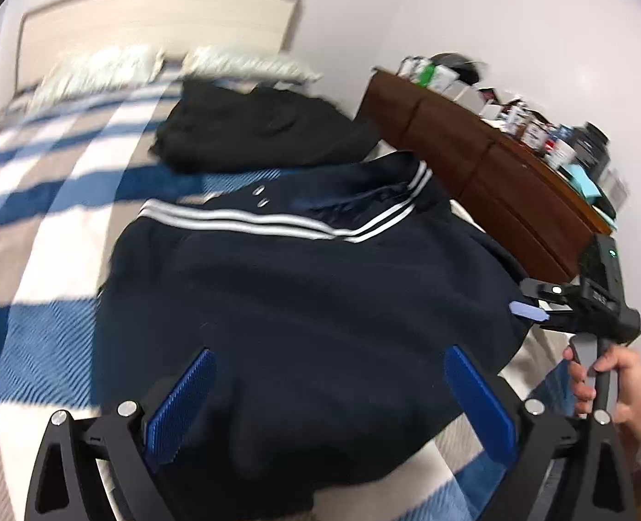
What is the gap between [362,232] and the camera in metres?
0.370

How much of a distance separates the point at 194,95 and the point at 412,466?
36.93 inches

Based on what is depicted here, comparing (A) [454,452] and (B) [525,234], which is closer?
(A) [454,452]

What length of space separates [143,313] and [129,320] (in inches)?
0.52

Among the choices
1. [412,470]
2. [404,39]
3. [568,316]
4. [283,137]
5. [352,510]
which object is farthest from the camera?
[404,39]

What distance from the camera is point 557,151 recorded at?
2.157ft

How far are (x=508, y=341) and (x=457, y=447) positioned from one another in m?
0.134

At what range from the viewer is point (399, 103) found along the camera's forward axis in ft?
3.580

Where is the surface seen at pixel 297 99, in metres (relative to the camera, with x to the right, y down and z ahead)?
(-0.071, -0.483, 0.747)

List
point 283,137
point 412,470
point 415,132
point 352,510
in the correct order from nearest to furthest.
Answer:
point 352,510 → point 412,470 → point 283,137 → point 415,132

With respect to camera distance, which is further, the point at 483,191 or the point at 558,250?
the point at 483,191

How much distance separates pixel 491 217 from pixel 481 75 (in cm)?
75.0

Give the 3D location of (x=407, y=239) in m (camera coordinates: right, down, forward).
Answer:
(0.116, -0.028, 0.364)

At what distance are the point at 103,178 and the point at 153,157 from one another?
11.9 centimetres

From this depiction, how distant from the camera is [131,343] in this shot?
168 millimetres

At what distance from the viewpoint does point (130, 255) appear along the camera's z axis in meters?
0.214

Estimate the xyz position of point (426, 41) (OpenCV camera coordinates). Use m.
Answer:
(0.639, -1.387, 1.277)

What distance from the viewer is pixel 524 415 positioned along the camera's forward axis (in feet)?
0.185

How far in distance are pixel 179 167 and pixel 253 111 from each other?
0.319m

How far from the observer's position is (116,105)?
2.128 feet

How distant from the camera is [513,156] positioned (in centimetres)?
70.2

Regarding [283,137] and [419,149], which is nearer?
[283,137]

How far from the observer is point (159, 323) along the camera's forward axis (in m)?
0.187
